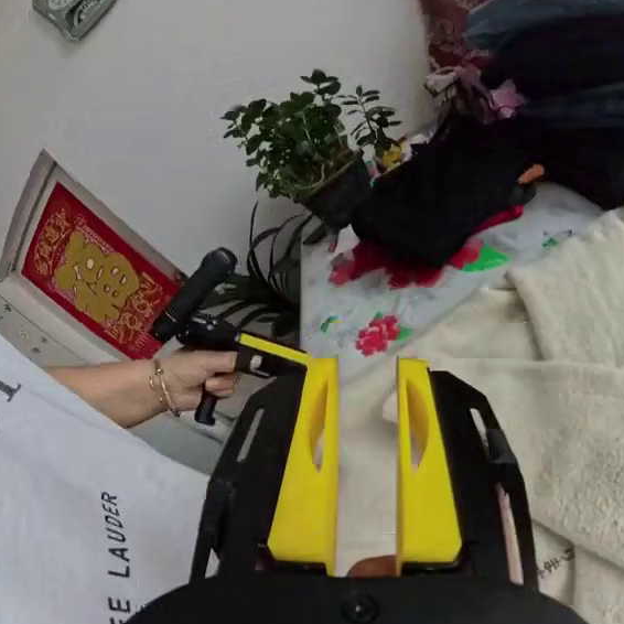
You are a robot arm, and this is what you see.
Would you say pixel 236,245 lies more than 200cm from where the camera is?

no

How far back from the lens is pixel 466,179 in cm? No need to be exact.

43

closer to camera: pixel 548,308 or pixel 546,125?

pixel 548,308

